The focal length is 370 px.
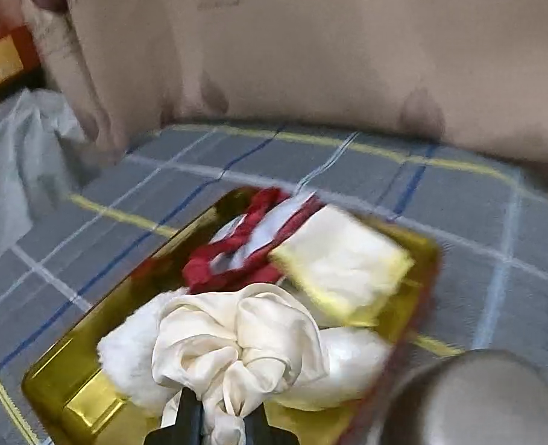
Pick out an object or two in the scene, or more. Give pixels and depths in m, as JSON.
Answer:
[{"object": "cream satin scrunchie", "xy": [239, 344], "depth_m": 0.113}]

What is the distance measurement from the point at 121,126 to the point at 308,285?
52.5cm

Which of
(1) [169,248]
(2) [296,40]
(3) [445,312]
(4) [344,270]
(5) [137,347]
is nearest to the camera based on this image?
(5) [137,347]

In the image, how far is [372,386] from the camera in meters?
0.160

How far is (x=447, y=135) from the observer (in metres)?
0.387

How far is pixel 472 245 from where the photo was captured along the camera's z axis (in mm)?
286

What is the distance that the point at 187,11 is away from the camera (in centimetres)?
46.9

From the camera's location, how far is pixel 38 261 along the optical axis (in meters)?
0.368

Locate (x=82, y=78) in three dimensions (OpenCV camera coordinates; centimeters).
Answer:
(-31.3, -26.7, 54.9)

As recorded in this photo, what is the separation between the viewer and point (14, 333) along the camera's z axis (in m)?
0.278

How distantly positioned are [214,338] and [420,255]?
0.542 ft

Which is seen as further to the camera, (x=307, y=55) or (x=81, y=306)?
(x=307, y=55)

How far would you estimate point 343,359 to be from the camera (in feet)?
0.594

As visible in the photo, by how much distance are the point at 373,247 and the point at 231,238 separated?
93mm

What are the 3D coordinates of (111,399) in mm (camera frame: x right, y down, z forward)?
(-110, 118, 213)

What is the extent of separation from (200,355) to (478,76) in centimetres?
38.3

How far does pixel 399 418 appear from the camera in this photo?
0.164 m

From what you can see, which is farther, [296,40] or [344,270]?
[296,40]
